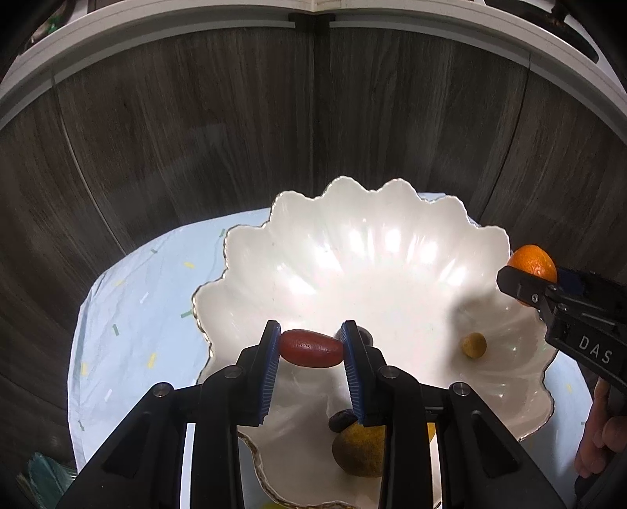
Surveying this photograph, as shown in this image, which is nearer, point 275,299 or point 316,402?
point 316,402

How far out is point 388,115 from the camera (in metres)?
0.341

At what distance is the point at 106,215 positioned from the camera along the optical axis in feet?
0.782

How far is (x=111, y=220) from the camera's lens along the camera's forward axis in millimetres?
249

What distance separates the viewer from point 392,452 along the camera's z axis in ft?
0.135

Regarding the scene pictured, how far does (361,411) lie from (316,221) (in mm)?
184

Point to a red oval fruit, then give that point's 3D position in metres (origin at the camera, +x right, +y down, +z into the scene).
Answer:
(310, 349), at (0.000, 0.037, 0.103)

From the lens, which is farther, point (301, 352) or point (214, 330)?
point (214, 330)

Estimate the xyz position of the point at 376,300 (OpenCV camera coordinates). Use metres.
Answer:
(0.060, 0.032, 0.213)

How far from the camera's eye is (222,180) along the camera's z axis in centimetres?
37.7

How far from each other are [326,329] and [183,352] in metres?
0.127

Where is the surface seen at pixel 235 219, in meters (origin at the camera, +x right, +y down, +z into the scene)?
(-0.096, -0.059, 0.293)

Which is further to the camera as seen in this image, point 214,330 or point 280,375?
point 280,375

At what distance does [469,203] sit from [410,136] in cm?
15.0

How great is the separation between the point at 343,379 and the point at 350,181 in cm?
18.1

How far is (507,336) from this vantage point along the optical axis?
15.6cm

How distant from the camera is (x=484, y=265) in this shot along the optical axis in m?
0.197

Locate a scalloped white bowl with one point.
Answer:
[353,251]

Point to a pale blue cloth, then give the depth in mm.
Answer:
(129, 305), 204 mm

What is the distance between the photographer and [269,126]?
1.262 feet
